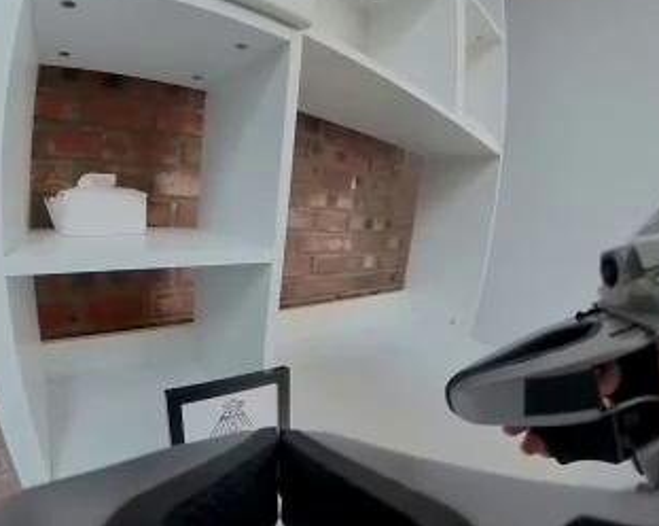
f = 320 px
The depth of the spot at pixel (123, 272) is 50.6 centimetres.
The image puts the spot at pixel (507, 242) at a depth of 83.5 centimetres.
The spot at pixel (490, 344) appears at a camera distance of 86.7 centimetres.
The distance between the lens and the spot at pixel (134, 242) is 29.4 centimetres.
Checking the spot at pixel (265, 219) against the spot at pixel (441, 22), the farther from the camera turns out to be the spot at pixel (441, 22).
